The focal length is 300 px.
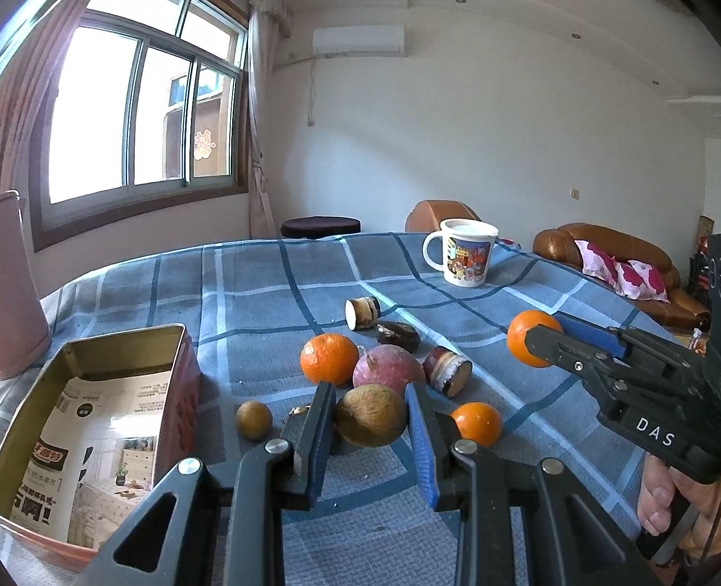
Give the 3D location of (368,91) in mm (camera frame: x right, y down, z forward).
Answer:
(59, -1769, 2148)

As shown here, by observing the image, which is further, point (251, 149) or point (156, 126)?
point (251, 149)

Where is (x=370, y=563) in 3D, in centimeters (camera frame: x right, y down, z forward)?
(0.4, 12.8, 9.6)

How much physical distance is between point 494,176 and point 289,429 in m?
2.734

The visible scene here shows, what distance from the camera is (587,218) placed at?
2.244 metres

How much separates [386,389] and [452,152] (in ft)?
8.597

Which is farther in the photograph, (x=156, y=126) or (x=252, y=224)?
(x=252, y=224)

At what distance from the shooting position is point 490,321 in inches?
13.78

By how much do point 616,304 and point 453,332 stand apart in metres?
0.263

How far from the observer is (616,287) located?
65.33 inches

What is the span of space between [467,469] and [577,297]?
0.403 m

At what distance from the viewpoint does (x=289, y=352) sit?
0.892 ft

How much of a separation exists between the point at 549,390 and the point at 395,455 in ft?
0.523

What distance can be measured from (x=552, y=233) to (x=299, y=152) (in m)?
2.343

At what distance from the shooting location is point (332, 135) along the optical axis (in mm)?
2332

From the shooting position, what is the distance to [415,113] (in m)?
2.183

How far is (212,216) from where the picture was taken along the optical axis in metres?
1.819

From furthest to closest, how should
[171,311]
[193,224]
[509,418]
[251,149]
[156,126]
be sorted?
[251,149], [193,224], [156,126], [171,311], [509,418]

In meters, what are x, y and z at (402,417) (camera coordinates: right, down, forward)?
(0.016, 0.047, 0.104)

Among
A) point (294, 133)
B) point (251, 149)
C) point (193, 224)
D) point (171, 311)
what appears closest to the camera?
point (171, 311)

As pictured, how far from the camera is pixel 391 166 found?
7.837ft

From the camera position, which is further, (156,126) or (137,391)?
(156,126)

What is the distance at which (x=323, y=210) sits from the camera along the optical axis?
2593 mm
